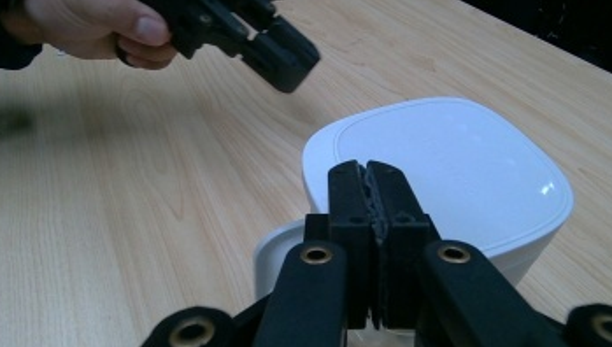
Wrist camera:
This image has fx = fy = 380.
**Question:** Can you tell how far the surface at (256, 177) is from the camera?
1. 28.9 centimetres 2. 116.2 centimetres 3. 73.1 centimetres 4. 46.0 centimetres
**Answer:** 1. 28.9 centimetres

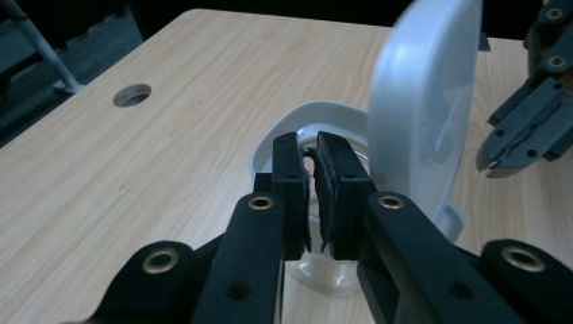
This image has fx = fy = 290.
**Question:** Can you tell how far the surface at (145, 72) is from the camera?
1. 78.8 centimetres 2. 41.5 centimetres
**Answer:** 2. 41.5 centimetres

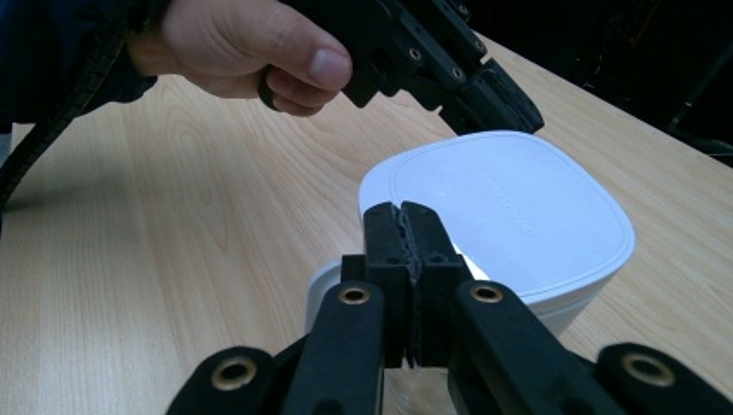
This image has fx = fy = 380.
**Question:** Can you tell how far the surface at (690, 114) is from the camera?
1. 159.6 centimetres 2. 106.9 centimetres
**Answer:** 1. 159.6 centimetres

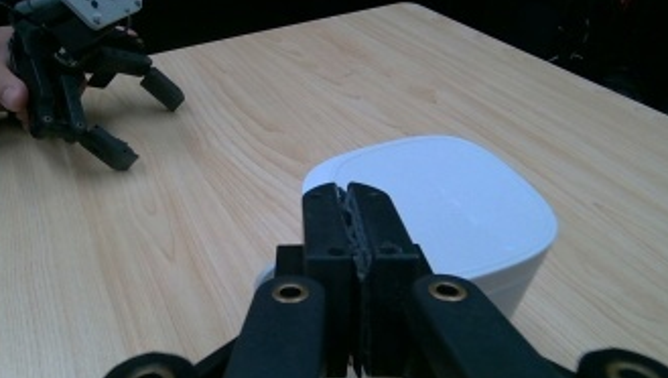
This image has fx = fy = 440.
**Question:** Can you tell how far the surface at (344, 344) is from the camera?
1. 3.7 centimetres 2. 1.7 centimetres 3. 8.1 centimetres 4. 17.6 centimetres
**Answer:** 3. 8.1 centimetres

